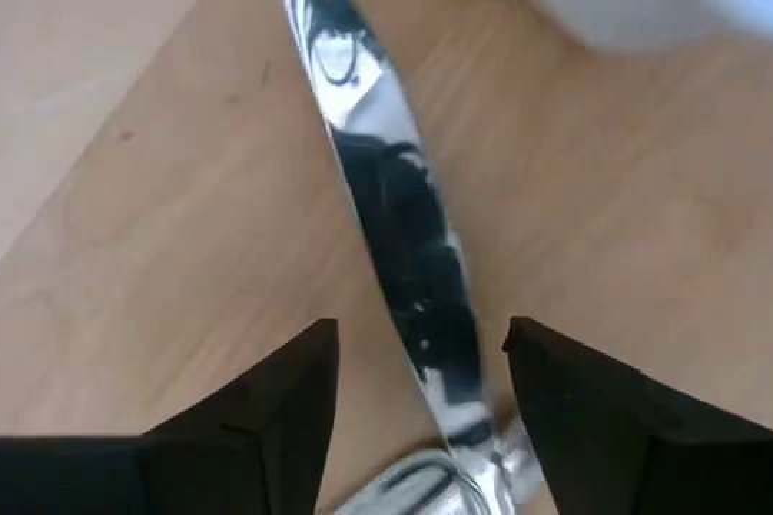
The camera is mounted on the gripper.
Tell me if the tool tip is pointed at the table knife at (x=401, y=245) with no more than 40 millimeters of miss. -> Yes.
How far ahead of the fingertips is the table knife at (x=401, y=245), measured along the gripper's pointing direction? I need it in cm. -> 0.5
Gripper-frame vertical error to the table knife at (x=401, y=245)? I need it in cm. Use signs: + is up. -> 2.2
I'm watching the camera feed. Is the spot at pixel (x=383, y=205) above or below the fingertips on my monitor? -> Above.
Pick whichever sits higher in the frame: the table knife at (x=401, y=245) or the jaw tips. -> The table knife at (x=401, y=245).
